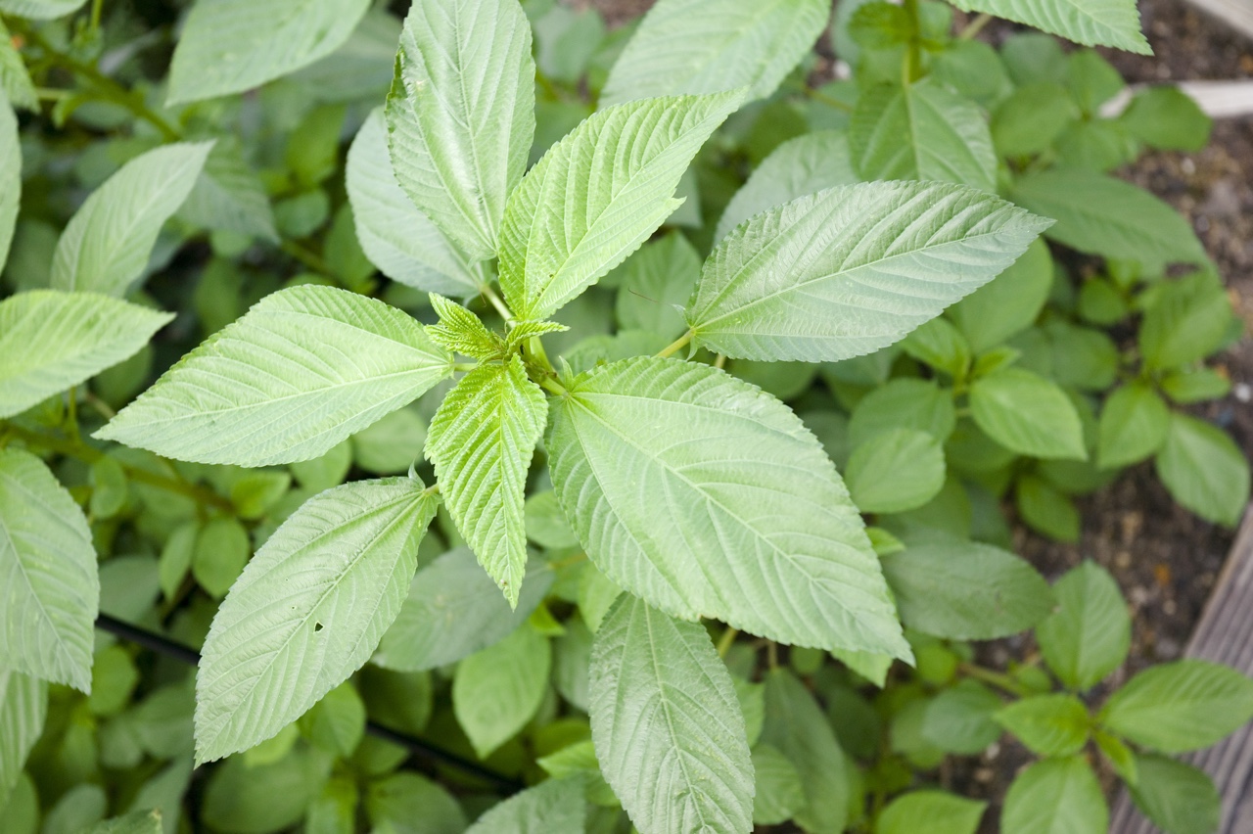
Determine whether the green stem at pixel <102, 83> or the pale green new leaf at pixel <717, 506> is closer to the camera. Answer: the pale green new leaf
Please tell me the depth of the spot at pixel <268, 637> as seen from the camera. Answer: 37 cm
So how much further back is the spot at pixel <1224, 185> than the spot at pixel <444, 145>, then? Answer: 39 cm
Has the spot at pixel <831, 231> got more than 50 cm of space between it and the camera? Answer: nope
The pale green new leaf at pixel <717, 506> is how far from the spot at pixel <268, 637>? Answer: 16 cm
